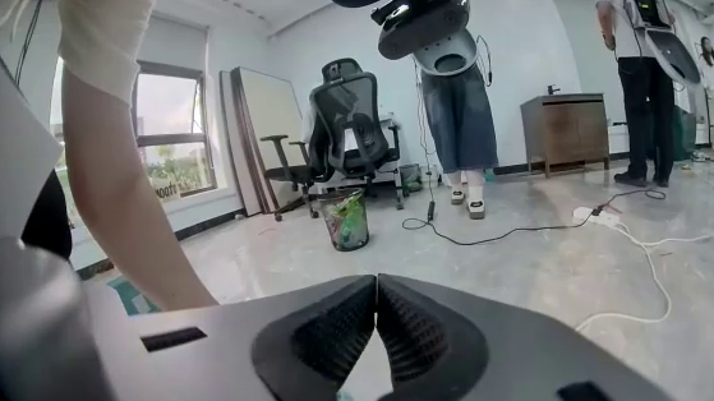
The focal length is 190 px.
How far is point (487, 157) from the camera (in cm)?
94.2
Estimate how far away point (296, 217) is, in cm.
175.1
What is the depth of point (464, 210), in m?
1.161
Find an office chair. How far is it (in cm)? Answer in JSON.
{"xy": [354, 138], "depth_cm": 141.1}
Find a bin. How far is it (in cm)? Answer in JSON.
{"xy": [342, 222], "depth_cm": 92.3}
